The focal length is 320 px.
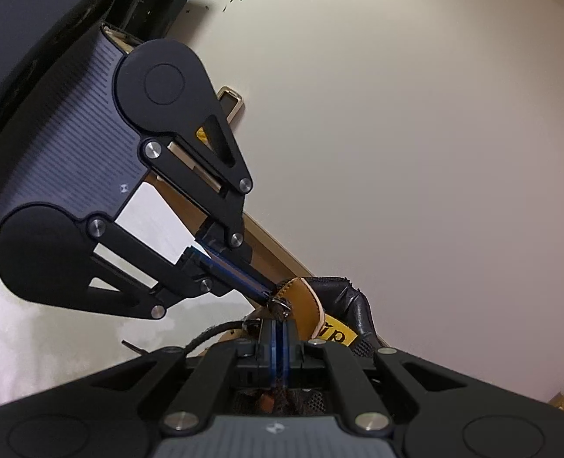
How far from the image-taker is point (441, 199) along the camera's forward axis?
160.4 cm

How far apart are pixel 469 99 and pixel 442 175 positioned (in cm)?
46.3

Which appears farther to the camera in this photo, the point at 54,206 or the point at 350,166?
the point at 350,166

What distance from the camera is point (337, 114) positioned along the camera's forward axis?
184.3cm

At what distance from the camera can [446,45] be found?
4.765ft

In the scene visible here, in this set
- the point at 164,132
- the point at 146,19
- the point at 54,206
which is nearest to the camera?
the point at 54,206

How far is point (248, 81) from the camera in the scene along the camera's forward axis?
2.117 m

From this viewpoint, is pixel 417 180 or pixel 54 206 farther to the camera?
pixel 417 180

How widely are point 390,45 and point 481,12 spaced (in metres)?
0.642

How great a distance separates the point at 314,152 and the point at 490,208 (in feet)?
3.553

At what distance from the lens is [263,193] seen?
2.162 meters

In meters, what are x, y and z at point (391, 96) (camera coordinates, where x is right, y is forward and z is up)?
(0.622, 1.668, 0.760)

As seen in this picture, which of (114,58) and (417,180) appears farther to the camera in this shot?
(417,180)

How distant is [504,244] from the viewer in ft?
4.752

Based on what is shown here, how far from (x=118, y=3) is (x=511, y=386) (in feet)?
15.070

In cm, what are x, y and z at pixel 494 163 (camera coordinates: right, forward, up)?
(112.5, 142.7, 36.1)

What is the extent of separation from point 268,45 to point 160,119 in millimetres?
2185

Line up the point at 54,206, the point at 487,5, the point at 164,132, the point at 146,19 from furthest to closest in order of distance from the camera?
1. the point at 146,19
2. the point at 487,5
3. the point at 164,132
4. the point at 54,206

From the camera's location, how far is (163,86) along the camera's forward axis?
0.599ft

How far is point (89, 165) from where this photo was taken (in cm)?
16.8

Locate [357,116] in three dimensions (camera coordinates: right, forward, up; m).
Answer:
(0.443, 1.785, 0.660)

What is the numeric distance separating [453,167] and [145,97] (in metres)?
1.719

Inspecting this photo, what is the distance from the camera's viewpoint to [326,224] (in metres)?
1.963
